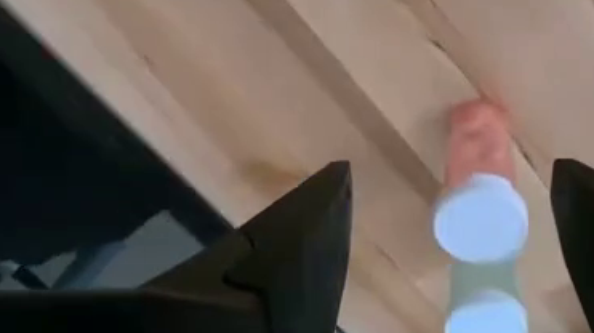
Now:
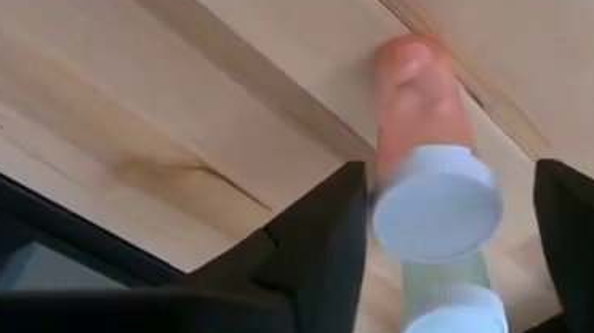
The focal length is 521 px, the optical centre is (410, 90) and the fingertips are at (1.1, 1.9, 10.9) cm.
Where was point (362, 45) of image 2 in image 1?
[443, 102]
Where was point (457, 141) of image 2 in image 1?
[502, 174]
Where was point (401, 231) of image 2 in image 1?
[456, 231]
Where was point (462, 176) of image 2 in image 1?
[502, 197]
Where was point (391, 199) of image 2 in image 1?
[449, 208]
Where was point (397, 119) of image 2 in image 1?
[461, 159]
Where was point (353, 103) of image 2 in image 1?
[430, 147]
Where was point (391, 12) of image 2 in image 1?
[468, 80]
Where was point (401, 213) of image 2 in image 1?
[457, 217]
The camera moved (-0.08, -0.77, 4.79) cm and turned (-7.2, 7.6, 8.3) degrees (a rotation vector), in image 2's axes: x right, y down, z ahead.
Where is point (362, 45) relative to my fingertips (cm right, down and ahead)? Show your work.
In image 1: (443, 102)
Lens distortion: small, but the point shifts too little to triangulate reliably
Estimated depth ~ 15.2 cm
Right of the camera = (x - centre x) * depth / focal length = (362 - 410) * 15.2 / 521 = -1.4 cm
Down from the camera = (y - centre y) * depth / focal length = (45 - 90) * 15.2 / 521 = -1.3 cm
From the fingertips = (right, down, depth) - fingertips = (-1.4, -1.3, 15.2) - (1.1, 1.9, 10.9) = (-2.5, -3.2, 4.3) cm
Between the fingers? no
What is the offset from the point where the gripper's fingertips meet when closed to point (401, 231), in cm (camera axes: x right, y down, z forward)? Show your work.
In image 1: (456, 231)
Lens distortion: small
Corrected for the turn = (456, 231) rotated by (7.2, -7.6, -8.3) degrees = (401, 159)
Disparity in y = 159 - 231 = -72 px
Pixels from centre = 159 - 90 = 69 px
Depth = (focal length * move down - pixels from centre * move ahead) / disparity = (521 * (-0.77) - 69 * 4.79) / (-72) = (-401.17 - 330.51) / (-72) = -731.68 / (-72) = 10.2 cm
Right of the camera = (x - centre x) * depth / focal length = (401 - 410) * 10.2 / 521 = -0.2 cm
Down from the camera = (y - centre y) * depth / focal length = (231 - 90) * 10.2 / 521 = 2.8 cm
From the fingertips = (right, down, depth) - fingertips = (-0.2, 2.8, 10.2) - (1.1, 1.9, 10.9) = (-1.3, 0.9, -0.7) cm
Between the fingers? yes
